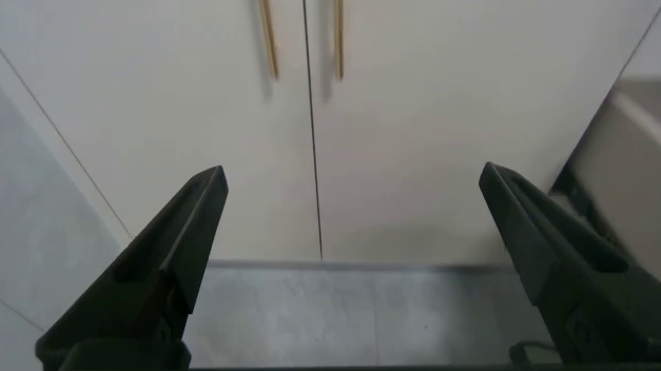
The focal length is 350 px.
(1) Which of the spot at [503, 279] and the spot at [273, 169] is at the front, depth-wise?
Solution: The spot at [273, 169].
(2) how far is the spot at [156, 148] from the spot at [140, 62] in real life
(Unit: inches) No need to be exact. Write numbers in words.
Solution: Six inches.
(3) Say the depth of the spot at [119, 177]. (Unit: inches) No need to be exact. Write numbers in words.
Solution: Twenty-four inches.
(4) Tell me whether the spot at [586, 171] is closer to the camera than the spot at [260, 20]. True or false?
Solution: False.
